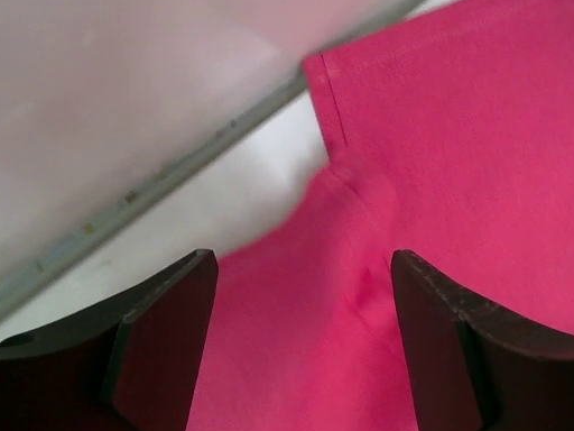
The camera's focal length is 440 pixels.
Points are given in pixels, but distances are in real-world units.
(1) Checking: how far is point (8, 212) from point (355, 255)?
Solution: Roughly 18.9 centimetres
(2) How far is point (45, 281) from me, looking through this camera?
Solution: Roughly 29.8 centimetres
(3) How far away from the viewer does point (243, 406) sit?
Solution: Roughly 26.2 centimetres
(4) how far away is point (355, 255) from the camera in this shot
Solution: Roughly 26.4 centimetres
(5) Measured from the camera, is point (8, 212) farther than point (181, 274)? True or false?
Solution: True
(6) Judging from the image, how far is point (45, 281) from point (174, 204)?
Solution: Roughly 10.1 centimetres
